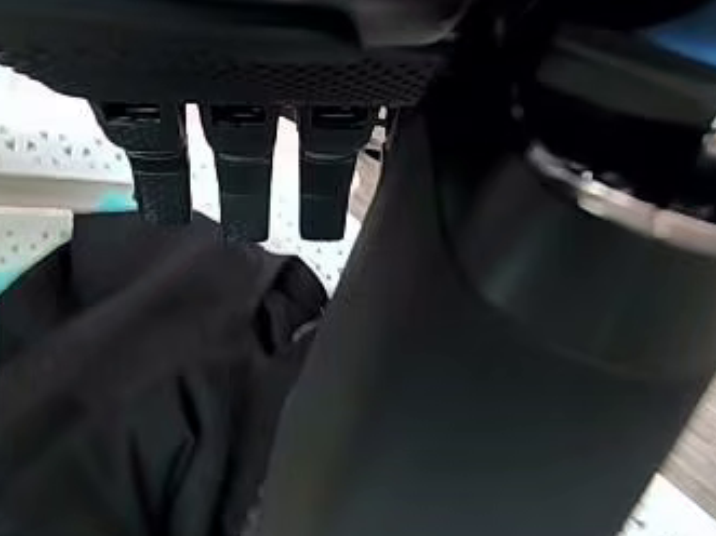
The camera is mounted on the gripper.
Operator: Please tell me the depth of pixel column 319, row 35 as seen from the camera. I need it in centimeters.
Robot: 6.3 cm.
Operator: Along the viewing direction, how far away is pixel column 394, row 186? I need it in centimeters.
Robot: 6.9 cm.
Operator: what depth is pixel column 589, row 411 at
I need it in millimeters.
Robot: 64 mm.
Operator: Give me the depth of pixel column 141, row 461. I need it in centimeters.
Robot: 23.0 cm.
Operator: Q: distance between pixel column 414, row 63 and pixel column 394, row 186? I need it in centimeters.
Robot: 1.3 cm.
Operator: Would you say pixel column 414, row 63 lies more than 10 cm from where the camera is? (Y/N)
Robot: N.
